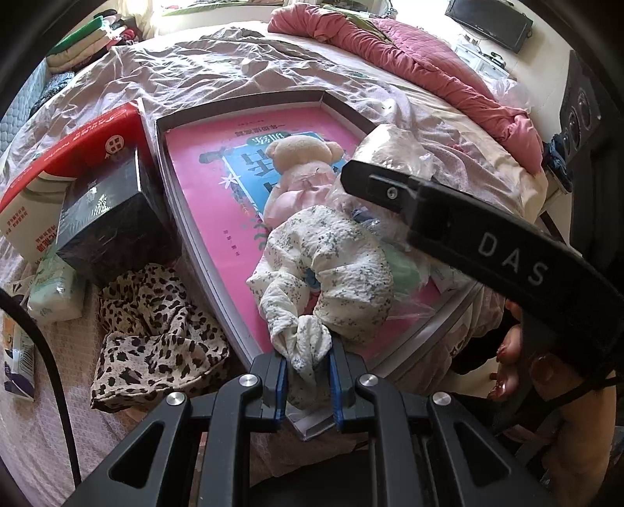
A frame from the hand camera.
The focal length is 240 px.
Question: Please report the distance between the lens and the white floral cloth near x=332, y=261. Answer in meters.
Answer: about 0.11 m

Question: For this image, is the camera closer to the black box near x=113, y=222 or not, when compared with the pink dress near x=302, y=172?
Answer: yes

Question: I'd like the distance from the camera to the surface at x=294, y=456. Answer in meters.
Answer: about 0.12 m

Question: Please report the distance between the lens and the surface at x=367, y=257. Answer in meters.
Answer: about 0.11 m

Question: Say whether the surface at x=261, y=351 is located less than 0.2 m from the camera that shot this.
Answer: yes

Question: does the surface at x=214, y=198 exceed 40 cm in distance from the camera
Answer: no

